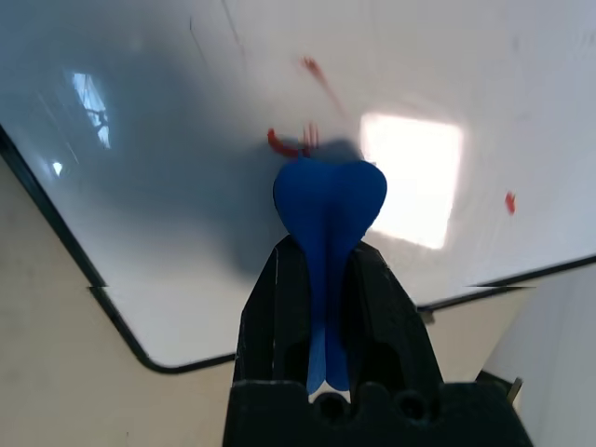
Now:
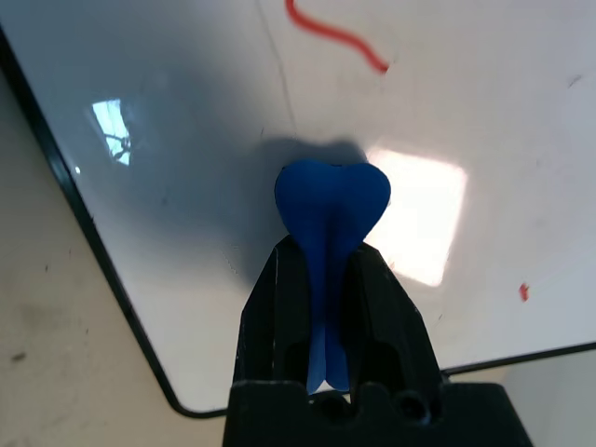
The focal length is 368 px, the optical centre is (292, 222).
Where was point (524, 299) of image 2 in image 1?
[512, 211]
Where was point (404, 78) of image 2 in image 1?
out of view
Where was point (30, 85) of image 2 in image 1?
out of view
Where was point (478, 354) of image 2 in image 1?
[467, 280]
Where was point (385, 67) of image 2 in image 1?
out of view
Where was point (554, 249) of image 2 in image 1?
[543, 148]
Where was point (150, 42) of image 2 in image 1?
out of view
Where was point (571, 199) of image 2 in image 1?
[559, 84]
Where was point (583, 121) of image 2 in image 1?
out of view
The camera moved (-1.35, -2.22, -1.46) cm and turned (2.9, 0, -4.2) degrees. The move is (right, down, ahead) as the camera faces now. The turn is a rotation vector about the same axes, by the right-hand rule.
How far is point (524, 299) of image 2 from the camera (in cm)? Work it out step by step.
Same point in image 1: (512, 211)
Lens distortion: small
Corrected for the turn = (512, 211) rotated by (-2.9, 0, 4.2) degrees = (512, 246)
Disparity in y = 246 - 299 = -53 px
Pixels from centre = 246 - 222 = 24 px
Depth = (focal length × move down - pixels from centre × move ahead) / disparity = (368 × (-2.22) - 24 × (-1.46)) / (-53) = (-816.96 - (-35.04)) / (-53) = -781.92 / (-53) = 14.8 cm
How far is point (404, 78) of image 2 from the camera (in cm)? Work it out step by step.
Same point in image 1: out of view, so can't triangulate
Depth by eye ≈ 10.5 cm
